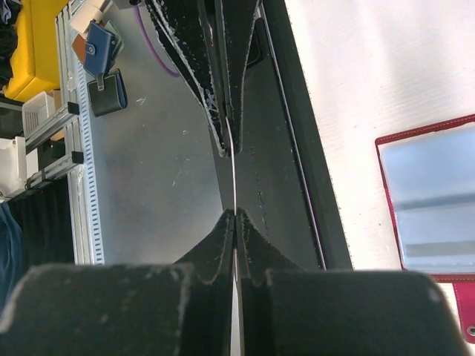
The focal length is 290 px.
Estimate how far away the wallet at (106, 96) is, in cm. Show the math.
True size ≈ 8.0 cm
Edge pixels: (101, 74), (111, 112)
Size in pixels = √((111 − 101)² + (112 − 74)²) = 39 px
Distance from the camera = focal length × true size ÷ size in pixels = 290 × 8.0 ÷ 39 = 59.5 cm
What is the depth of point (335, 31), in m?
0.359
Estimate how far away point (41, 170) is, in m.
0.742
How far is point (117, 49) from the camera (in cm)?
60.3
